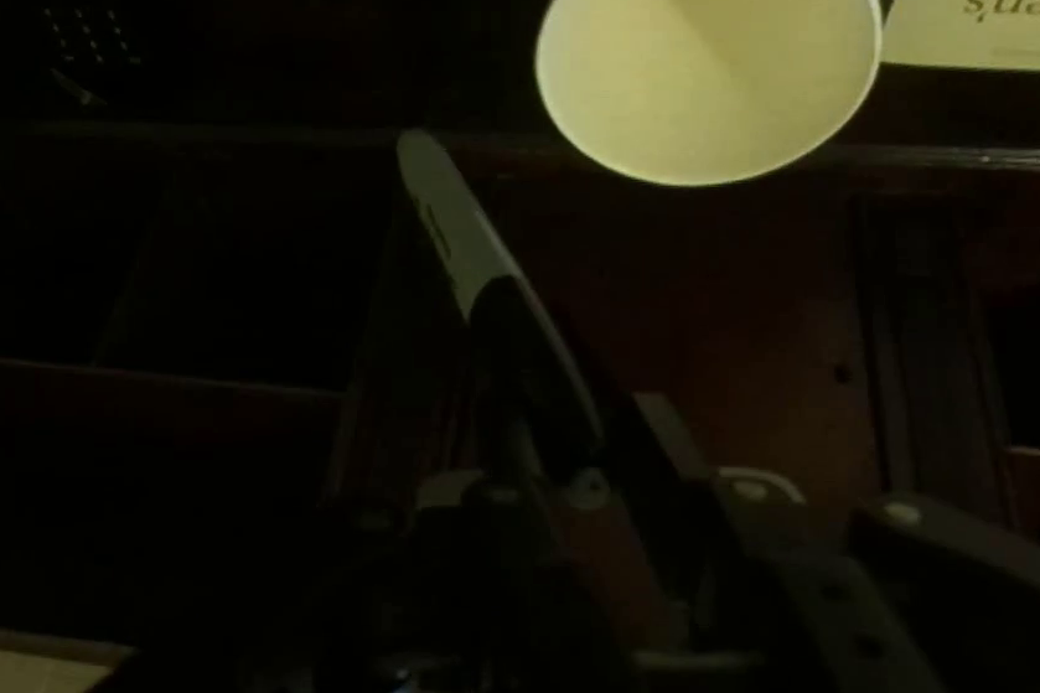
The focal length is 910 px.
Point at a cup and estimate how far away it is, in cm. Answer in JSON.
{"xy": [705, 63], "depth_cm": 27.8}
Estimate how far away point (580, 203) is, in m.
0.421
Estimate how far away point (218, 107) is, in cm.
44.1
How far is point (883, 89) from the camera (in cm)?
36.9
